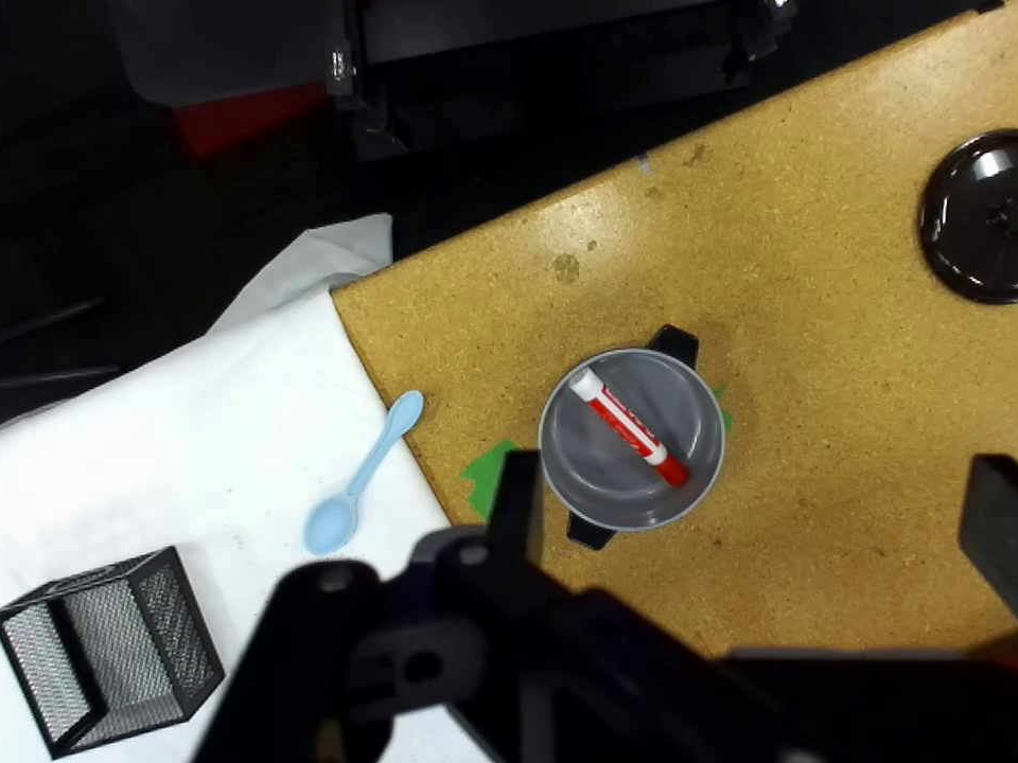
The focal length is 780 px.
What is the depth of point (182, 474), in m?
0.565
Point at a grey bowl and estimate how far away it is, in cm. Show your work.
Location: (581, 467)
Edge pixels: (556, 494), (706, 385)
Size in the image = sqrt((706 - 556)^2 + (494 - 385)^2) = 185 px
Physical size: about 13.3 cm
Distance = focal length * physical size / size in the image = 780 * 13.3 / 185 = 56.1 cm
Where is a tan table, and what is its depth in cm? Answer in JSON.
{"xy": [836, 350], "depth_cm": 57.0}
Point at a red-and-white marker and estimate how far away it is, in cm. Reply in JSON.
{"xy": [624, 420], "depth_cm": 52.2}
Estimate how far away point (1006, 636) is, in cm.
60.1
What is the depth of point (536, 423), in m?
0.570
